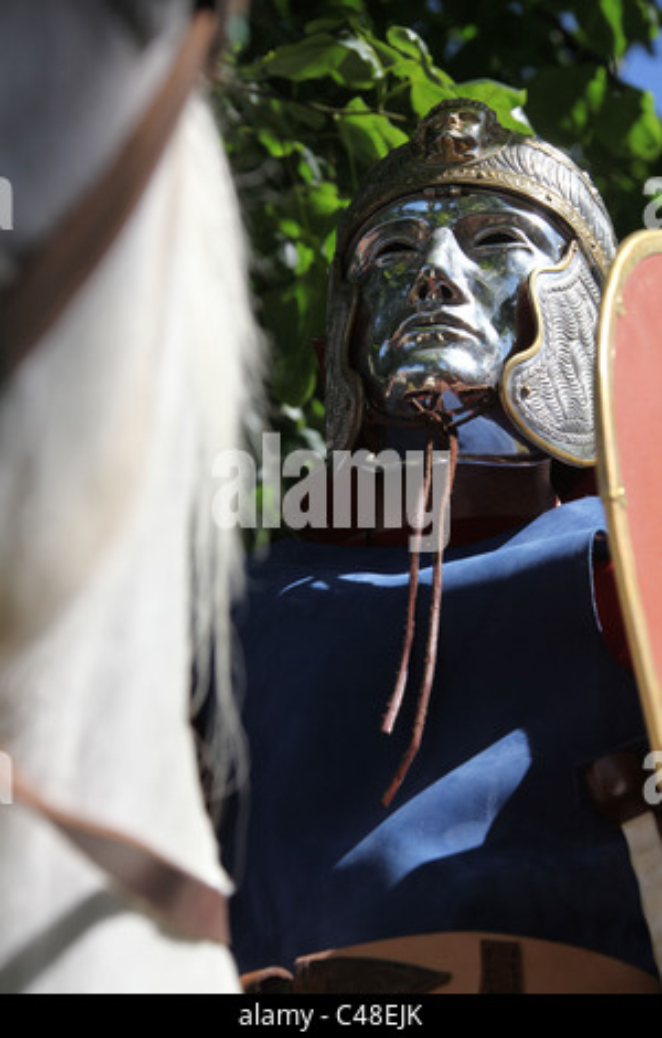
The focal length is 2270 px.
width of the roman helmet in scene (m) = 0.23
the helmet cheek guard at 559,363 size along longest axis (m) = 0.16
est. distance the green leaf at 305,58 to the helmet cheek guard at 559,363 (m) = 0.42
